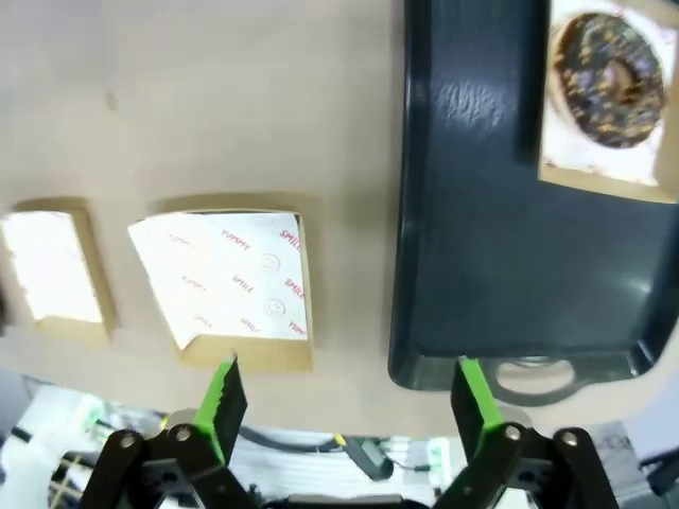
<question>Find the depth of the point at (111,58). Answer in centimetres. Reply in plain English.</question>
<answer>I'd estimate 22.8 centimeters.</answer>
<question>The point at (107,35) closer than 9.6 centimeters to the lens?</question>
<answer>no</answer>
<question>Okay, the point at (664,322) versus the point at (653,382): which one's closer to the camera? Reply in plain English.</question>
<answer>The point at (664,322) is closer.</answer>
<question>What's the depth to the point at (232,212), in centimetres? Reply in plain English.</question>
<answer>Roughly 26.7 centimeters.</answer>
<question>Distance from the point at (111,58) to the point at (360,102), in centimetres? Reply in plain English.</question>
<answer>19.5 centimeters or so.</answer>
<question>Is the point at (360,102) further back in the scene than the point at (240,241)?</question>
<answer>no</answer>
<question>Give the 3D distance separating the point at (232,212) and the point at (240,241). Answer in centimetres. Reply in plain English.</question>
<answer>It comes to 3.1 centimeters.</answer>
